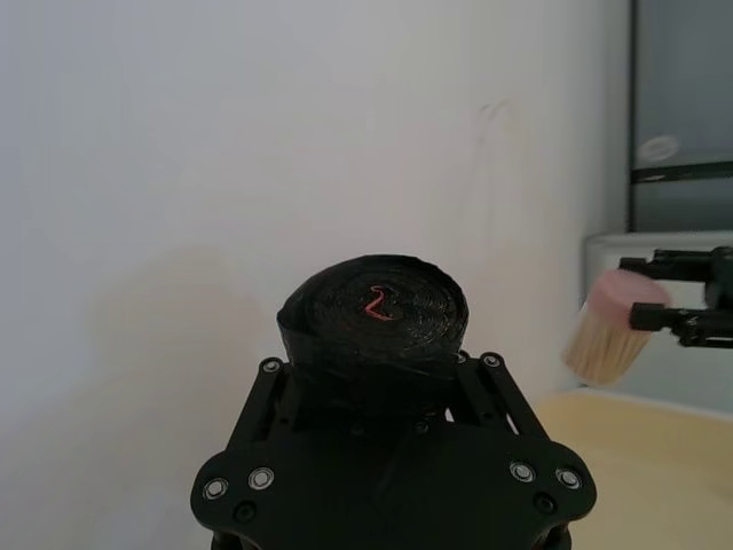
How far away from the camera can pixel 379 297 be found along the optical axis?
139 mm

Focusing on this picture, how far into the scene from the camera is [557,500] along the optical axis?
4.06 inches

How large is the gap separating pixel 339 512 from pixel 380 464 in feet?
0.051

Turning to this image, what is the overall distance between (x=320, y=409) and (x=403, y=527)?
44 mm

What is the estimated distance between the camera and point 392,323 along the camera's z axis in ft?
0.435

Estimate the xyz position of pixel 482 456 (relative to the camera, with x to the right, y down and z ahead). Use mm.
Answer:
(30, 46, 115)

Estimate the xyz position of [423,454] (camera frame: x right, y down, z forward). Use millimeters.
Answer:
(15, 45, 115)

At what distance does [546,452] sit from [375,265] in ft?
0.237

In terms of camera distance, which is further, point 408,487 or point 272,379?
point 272,379

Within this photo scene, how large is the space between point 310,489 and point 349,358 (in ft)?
0.111

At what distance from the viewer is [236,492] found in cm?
10.5

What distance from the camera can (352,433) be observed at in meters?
0.120

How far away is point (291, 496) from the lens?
0.104 m

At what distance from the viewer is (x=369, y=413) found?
0.130 metres

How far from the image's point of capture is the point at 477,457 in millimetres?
114

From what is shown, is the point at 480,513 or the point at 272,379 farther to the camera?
the point at 272,379

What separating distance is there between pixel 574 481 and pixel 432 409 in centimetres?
4.3

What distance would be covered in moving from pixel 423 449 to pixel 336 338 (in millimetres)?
37

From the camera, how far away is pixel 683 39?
1021 millimetres

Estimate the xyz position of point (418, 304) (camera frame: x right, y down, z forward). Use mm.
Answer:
(16, 8, 138)
